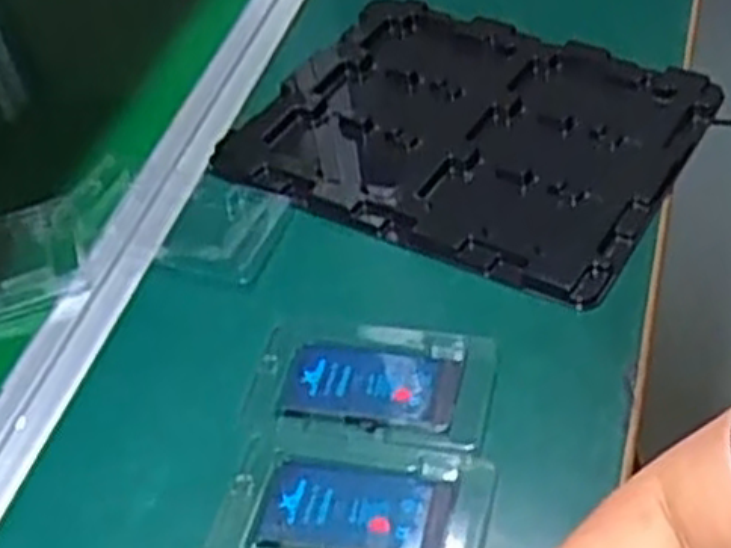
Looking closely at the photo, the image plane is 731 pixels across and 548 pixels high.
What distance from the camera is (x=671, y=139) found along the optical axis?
0.656 metres

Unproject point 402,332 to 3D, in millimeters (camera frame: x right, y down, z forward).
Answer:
(20, 32, 573)

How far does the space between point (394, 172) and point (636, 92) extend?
0.171m

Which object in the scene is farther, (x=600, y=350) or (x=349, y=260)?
(x=349, y=260)

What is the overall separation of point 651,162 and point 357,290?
20.4 centimetres

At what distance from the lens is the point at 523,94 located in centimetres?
70.0

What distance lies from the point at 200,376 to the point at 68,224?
0.462ft

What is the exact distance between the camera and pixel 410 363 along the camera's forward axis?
0.562 meters

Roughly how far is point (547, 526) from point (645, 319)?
0.138m

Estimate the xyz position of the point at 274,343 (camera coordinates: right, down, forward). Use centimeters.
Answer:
(-5.0, 3.8, 58.4)

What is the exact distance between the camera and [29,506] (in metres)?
0.536

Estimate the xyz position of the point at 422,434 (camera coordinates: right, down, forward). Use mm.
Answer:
(29, 81, 531)

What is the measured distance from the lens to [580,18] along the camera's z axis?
2.687 feet

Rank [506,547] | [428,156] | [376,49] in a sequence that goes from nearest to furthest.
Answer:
1. [506,547]
2. [428,156]
3. [376,49]

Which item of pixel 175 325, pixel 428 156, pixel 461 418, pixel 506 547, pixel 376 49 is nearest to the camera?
pixel 506 547

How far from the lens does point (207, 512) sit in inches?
20.10

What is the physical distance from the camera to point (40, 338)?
616mm

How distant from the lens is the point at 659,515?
1.356ft

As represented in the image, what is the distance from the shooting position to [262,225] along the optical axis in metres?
0.649

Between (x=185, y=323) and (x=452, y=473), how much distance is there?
0.188 m

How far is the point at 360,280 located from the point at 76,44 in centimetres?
52.1

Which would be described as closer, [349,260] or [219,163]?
[349,260]
